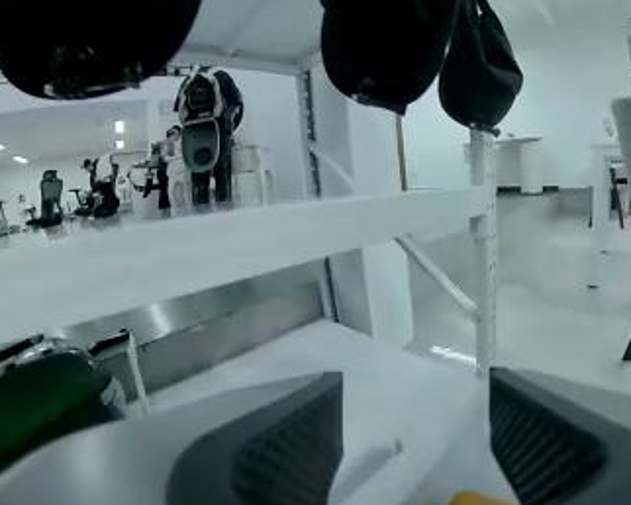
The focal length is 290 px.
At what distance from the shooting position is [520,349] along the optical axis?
843mm

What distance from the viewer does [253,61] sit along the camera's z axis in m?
0.762

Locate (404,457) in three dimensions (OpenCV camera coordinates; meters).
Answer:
(0.121, 0.337, 0.418)

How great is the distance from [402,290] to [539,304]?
704 mm

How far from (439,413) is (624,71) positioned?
4.464m

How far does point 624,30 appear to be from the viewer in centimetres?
169.9

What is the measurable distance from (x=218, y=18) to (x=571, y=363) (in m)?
1.336

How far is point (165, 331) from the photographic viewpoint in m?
0.788

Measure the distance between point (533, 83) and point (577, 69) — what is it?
2.012ft

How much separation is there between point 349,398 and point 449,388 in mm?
214

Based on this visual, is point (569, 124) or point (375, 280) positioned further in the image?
point (569, 124)

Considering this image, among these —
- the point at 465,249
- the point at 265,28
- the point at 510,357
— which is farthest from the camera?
the point at 465,249

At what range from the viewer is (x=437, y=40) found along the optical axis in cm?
24.2

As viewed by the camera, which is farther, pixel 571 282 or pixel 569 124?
pixel 569 124

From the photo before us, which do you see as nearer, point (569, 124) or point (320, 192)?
point (320, 192)

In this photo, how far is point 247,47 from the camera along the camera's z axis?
2.302ft

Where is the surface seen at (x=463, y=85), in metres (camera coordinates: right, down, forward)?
(0.212, -0.262, 0.371)

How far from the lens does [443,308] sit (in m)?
1.284

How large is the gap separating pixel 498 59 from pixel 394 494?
0.722 m

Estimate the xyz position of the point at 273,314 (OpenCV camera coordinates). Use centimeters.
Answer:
(-13.3, 18.9, 94.3)

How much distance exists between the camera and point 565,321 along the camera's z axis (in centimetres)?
88.5

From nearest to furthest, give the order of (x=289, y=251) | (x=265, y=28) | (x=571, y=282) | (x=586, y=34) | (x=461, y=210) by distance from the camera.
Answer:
(x=289, y=251) < (x=461, y=210) < (x=265, y=28) < (x=571, y=282) < (x=586, y=34)

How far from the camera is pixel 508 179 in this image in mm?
3310
